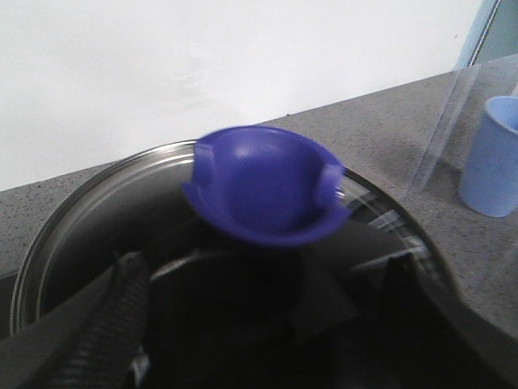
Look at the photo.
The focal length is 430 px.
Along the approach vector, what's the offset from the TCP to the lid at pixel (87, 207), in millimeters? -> 80 mm.
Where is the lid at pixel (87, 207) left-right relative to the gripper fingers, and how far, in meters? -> 0.081 m to the left.
